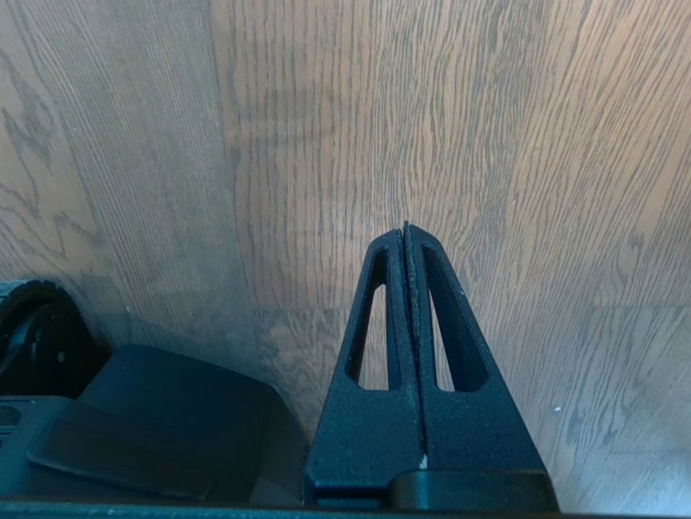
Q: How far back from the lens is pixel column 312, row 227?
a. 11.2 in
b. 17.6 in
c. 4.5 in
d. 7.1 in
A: b. 17.6 in
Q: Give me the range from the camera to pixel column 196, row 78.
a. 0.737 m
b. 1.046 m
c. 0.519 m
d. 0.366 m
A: d. 0.366 m
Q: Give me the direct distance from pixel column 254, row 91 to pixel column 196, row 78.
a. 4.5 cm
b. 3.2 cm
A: a. 4.5 cm
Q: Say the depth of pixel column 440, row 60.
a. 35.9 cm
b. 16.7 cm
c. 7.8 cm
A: a. 35.9 cm
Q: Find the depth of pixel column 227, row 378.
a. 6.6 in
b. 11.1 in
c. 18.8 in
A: c. 18.8 in
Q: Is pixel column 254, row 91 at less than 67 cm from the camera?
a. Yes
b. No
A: a. Yes
